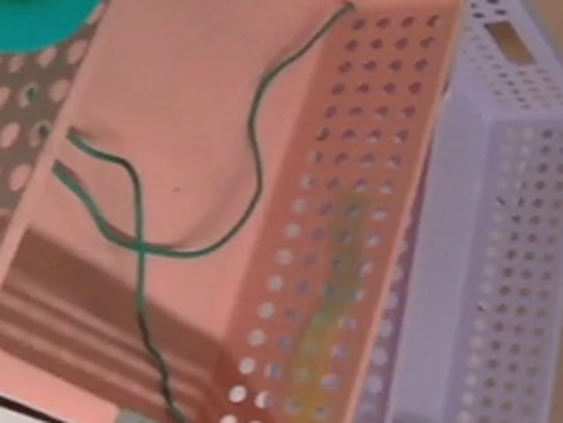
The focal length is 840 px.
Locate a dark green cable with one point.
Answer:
(255, 168)

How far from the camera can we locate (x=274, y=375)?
1.350 feet

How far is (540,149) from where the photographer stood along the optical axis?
67.9 cm

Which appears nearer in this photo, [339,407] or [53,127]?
[53,127]

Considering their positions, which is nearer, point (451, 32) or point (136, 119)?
point (136, 119)

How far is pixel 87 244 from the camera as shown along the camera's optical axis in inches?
13.94

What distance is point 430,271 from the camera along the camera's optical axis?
62.8 cm

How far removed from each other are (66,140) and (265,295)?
14.1cm

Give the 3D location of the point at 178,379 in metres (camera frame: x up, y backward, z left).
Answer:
(-0.081, -0.405, 0.050)

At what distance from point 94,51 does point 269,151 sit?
21.1cm

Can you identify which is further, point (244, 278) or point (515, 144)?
point (515, 144)

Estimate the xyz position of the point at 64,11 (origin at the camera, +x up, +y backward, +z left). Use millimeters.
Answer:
(51, -212, 55)

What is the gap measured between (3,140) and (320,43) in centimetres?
26.4

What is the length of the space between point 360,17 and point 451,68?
6.9cm

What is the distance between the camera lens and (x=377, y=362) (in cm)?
42.7

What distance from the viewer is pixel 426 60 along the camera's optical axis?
0.453 m

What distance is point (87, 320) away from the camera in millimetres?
356

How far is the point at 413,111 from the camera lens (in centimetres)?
44.3
